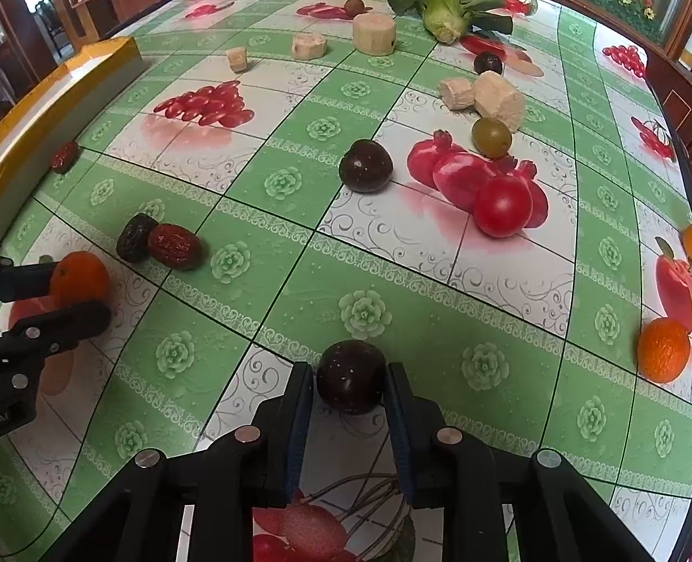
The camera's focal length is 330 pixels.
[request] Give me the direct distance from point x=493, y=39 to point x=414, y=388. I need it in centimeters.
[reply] About 36.3 cm.
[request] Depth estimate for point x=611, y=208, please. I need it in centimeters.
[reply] About 16.9 cm.
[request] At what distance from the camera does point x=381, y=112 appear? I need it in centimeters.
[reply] About 19.7 cm.
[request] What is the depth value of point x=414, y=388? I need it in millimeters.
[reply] About 128 mm.
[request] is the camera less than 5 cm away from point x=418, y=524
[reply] Nope.
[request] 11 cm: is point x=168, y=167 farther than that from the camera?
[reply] Yep.
